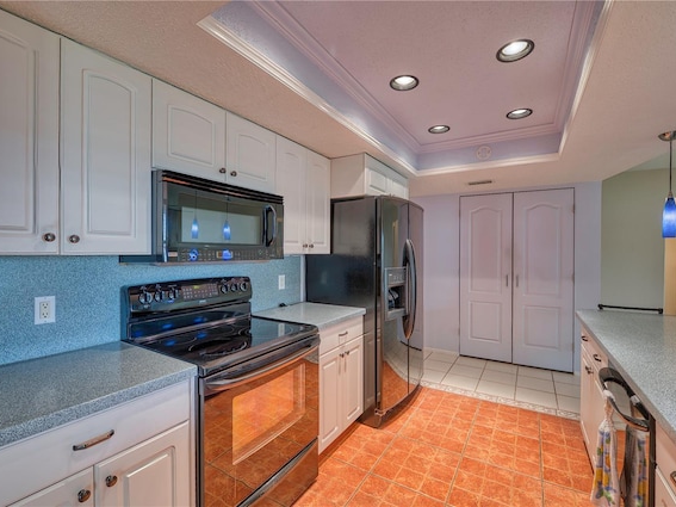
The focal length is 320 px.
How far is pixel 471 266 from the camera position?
410cm

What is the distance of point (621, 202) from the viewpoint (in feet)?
13.6

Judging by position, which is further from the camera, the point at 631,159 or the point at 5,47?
the point at 631,159

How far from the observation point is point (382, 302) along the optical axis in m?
2.51

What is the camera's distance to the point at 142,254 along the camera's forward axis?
1522 mm

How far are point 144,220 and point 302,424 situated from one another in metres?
1.35

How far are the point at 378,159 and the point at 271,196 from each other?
111cm

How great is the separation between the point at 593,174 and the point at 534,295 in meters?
1.44

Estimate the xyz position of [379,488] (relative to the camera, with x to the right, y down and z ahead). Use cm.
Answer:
(25, 138, 189)

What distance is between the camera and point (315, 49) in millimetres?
1671

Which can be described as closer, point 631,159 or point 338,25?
point 338,25

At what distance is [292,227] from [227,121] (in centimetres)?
81

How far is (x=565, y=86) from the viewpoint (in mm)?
1975

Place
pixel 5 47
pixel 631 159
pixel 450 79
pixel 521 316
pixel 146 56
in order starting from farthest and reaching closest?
pixel 521 316
pixel 631 159
pixel 450 79
pixel 146 56
pixel 5 47

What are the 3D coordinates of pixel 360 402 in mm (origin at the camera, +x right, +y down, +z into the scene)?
(177, 1150, 2482)

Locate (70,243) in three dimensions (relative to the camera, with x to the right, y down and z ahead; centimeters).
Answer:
(-102, -4, 125)

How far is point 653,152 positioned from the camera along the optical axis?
7.70 feet

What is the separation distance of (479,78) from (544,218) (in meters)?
2.44

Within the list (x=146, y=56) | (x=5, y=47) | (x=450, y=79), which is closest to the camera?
(x=5, y=47)

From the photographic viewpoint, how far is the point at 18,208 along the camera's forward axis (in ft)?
3.69

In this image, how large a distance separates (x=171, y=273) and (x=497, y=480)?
229 cm

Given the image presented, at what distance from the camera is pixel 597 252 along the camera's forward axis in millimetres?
3432

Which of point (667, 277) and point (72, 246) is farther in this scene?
point (667, 277)
